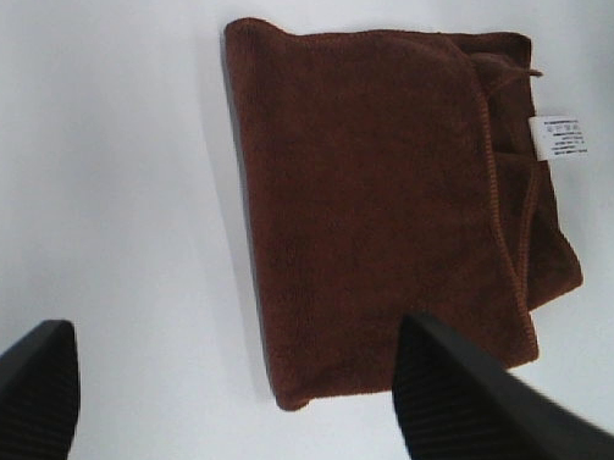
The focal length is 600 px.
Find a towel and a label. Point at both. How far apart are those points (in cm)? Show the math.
Towel: pixel (398, 186), depth ≈ 31.2 cm
Label: pixel (558, 137), depth ≈ 35.2 cm
Offset across the image ≈ 10.7 cm
Depth offset = 35.2 - 31.2 = 4.0 cm
Straight-line distance = √(offset across the image² + depth offset²) = √(10.7² + 4.0²) = 11.4 cm
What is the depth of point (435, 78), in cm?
32.5
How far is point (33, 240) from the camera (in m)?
0.27
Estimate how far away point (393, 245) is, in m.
0.31
